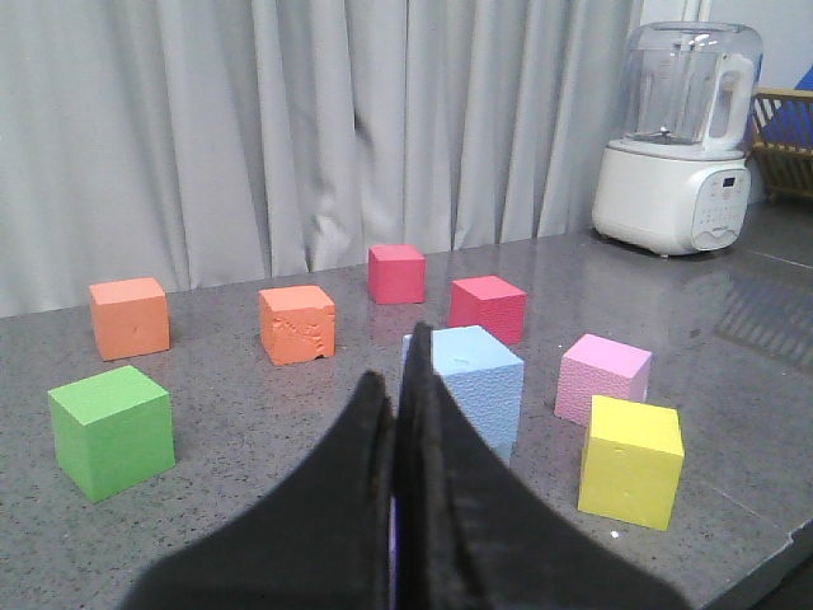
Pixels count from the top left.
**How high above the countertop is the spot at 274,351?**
approx. 1.6 centimeters

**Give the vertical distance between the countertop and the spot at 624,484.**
approx. 2.9 centimeters

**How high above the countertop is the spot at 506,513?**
approx. 25.0 centimeters

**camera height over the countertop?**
approx. 29.9 centimeters

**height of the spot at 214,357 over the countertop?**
approx. 0.0 centimeters

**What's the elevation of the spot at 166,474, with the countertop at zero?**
approx. 0.0 centimeters

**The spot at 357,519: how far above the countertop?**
approx. 25.1 centimeters

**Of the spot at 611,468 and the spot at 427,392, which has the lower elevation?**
the spot at 611,468

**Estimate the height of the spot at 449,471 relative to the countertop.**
approx. 24.9 centimeters

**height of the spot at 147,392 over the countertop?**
approx. 6.2 centimeters

